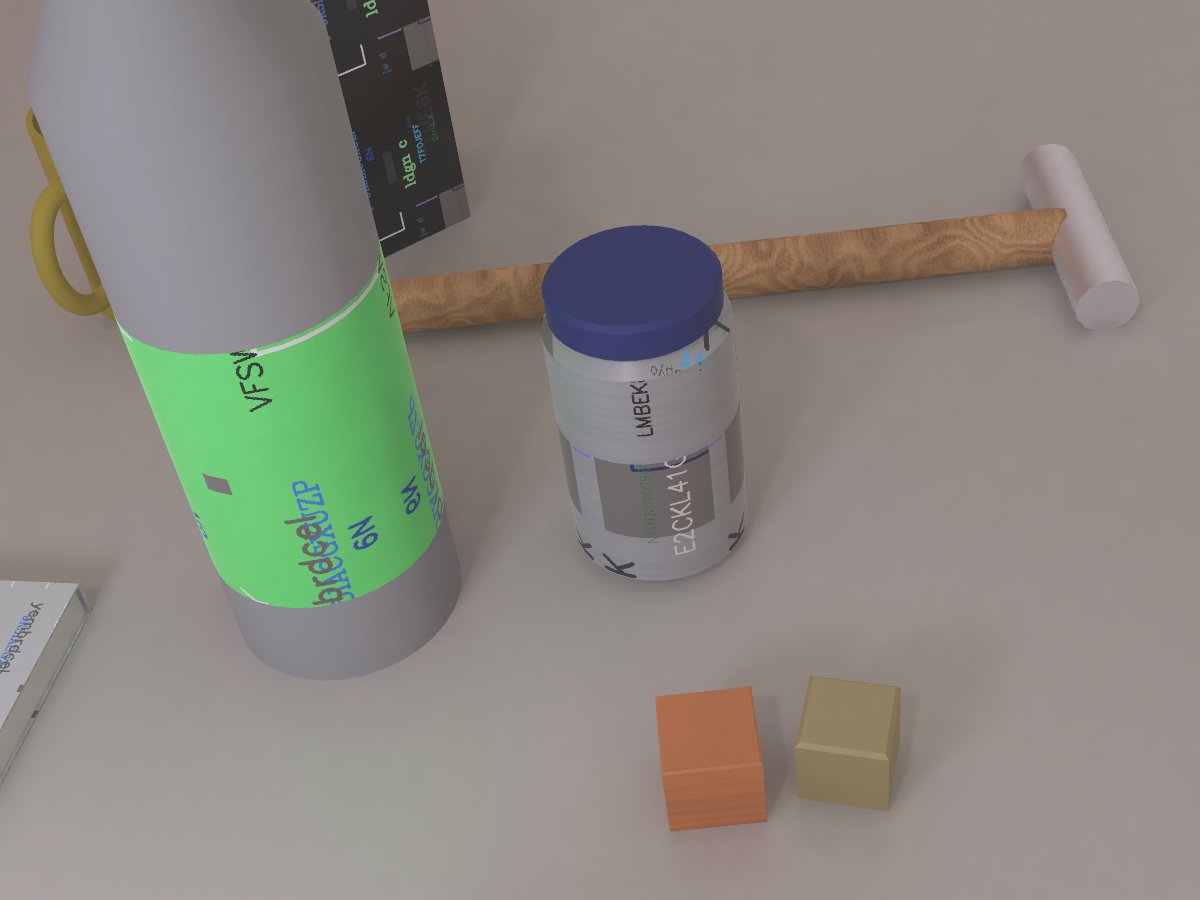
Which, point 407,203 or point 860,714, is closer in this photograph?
point 860,714

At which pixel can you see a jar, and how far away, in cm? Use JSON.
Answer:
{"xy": [646, 400], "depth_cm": 53.7}

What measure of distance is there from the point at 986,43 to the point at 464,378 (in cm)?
37.6

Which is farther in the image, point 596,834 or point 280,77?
point 596,834

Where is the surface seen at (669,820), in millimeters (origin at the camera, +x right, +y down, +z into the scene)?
(23, 121, 515)

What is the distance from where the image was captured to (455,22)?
3.181ft

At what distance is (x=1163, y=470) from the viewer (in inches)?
24.31

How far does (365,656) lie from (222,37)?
240 millimetres

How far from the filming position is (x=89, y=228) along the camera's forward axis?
0.468 meters

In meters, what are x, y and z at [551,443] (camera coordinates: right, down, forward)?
(-0.021, -0.003, 0.670)

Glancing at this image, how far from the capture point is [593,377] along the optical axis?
535 millimetres

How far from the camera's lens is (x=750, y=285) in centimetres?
71.6

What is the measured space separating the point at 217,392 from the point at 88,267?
0.982 feet

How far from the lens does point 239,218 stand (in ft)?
1.490

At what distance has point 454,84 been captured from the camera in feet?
2.992

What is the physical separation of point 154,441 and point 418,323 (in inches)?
5.07

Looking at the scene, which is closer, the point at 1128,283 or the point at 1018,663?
the point at 1018,663

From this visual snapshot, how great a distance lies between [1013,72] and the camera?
0.851m
